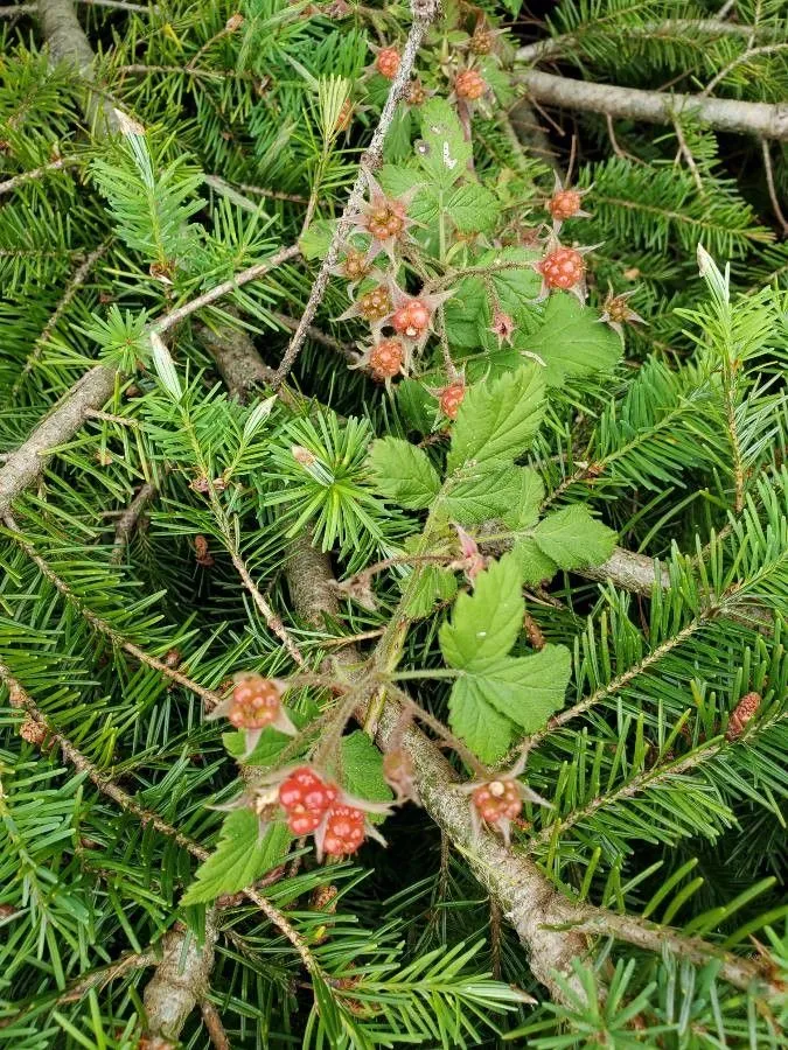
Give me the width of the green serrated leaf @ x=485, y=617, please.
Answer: Somewhere near 1.3 cm.
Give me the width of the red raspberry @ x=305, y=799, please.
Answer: Somewhere near 1.1 cm.
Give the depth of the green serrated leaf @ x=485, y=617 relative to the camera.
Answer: 20.8 cm, roughly.
